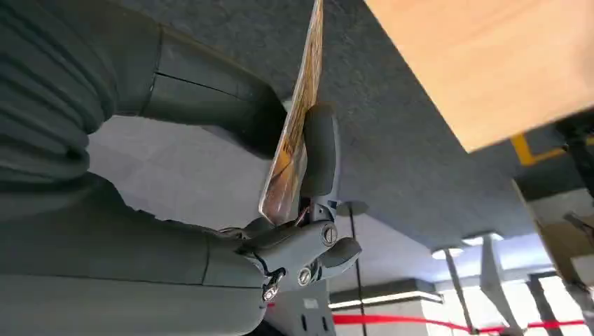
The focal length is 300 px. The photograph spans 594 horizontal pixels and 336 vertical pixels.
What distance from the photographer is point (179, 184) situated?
2.077 m

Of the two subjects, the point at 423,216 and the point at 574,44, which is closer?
the point at 574,44

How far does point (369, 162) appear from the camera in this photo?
6.201 feet

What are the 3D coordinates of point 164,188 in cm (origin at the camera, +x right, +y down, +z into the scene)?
(-93.3, 13.0, 211.6)

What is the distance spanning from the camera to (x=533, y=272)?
4406 mm

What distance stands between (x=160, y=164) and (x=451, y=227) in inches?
102.11

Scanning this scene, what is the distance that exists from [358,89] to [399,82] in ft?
0.601

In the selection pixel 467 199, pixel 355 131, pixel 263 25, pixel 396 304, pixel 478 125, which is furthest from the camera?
pixel 396 304

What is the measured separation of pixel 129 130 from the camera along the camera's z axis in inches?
62.77

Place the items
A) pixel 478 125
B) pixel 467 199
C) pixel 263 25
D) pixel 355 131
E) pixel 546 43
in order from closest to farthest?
pixel 546 43, pixel 478 125, pixel 263 25, pixel 355 131, pixel 467 199

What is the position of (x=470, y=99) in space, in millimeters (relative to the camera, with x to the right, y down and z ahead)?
(215, -88, 372)

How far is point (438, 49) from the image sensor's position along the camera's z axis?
31.0 centimetres

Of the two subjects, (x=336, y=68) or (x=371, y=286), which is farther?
(x=371, y=286)

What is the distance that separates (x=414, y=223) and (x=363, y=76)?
189.1 centimetres

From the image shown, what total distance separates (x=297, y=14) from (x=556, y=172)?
7.025 feet

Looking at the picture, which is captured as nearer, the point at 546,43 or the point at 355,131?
the point at 546,43

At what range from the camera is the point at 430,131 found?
1.652 m

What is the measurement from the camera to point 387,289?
4755 millimetres

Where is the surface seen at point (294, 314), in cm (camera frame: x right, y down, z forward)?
(-0.9, 46.2, 96.8)

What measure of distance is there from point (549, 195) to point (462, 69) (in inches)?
109.59

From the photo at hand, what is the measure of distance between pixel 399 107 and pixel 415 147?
15.30 inches

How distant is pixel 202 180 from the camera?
2.045m

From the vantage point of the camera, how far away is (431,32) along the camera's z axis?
29.4 centimetres
